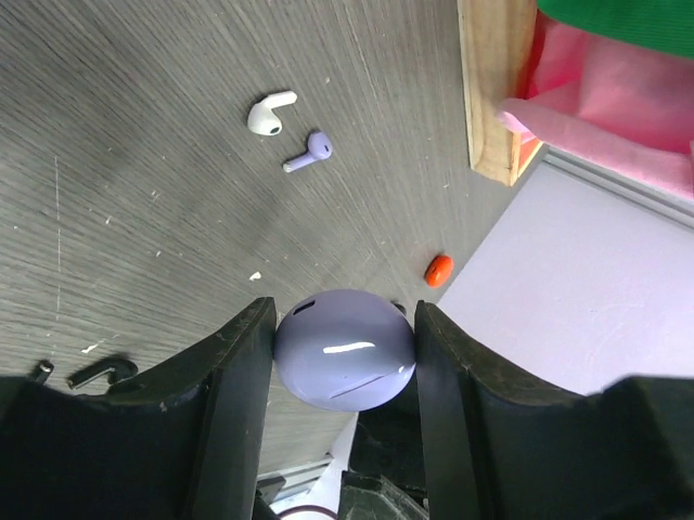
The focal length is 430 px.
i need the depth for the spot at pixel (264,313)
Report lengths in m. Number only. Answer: 0.131
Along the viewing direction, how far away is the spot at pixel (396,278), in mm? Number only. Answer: 511
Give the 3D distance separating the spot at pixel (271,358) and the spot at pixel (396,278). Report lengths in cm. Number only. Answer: 37.5
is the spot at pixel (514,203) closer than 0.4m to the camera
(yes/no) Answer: No
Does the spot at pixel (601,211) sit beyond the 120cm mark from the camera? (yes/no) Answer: No
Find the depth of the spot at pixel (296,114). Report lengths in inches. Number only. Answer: 9.2
